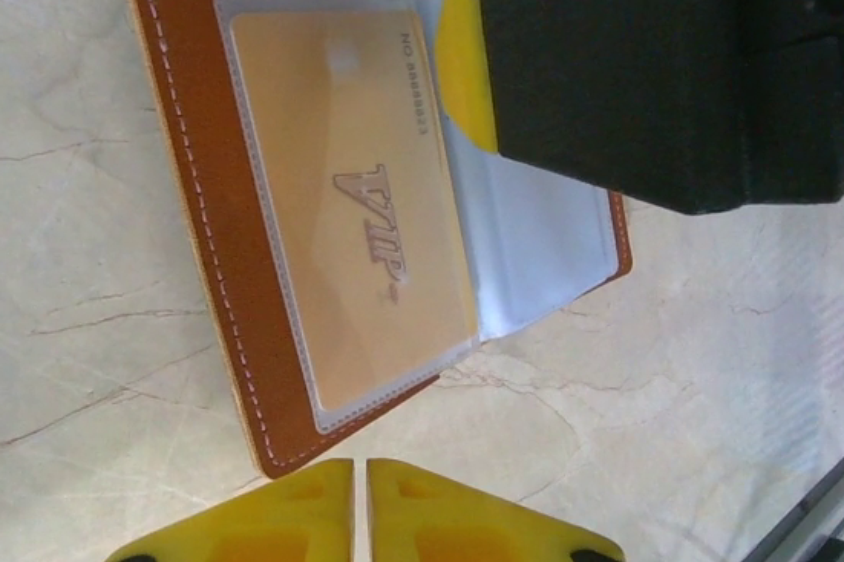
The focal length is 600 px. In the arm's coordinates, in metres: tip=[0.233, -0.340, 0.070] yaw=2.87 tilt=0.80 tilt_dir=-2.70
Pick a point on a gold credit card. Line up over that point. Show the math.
Gold credit card: at (350, 201)
Spot straight below the gripper: (249, 444)
Error right in the picture ≈ 0.024 m
Error up in the picture ≈ 0.051 m
Picture right, in the arm's axes = (cos(yaw), sin(yaw)) = (cos(2.87), sin(2.87)) = (-0.963, 0.268)
Picture up, in the arm's axes = (-sin(yaw), cos(yaw)) = (-0.268, -0.963)
Move = error right * picture right + error up * picture up = 0.024 * (-0.963, 0.268) + 0.051 * (-0.268, -0.963) = (-0.037, -0.043) m
Target = tip + move = (0.233, -0.340) + (-0.037, -0.043) = (0.196, -0.383) m
Distance to move = sqrt((-0.037)^2 + (-0.043)^2) = 0.057 m
Already lined up (within 0.02 m)? 0.057 >= 0.02, so no
